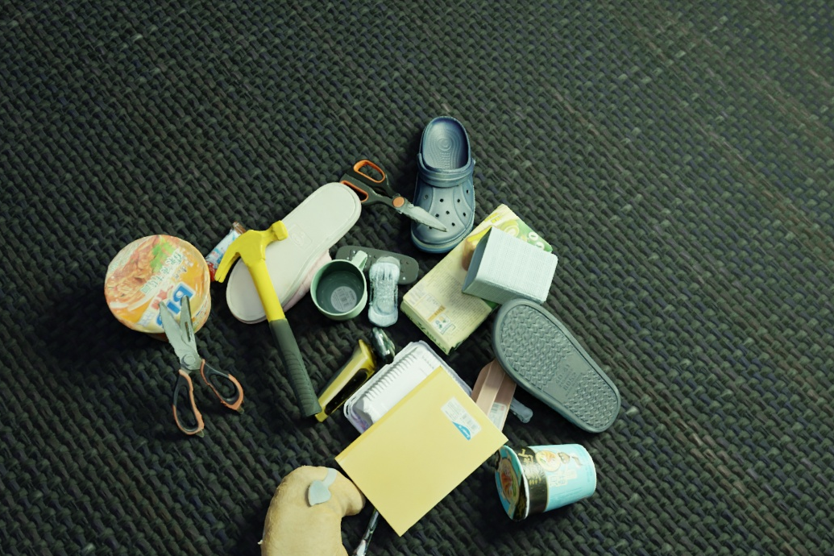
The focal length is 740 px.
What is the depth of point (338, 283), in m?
1.094
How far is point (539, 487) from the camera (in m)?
1.020
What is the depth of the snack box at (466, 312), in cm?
118.2
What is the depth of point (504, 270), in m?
1.066
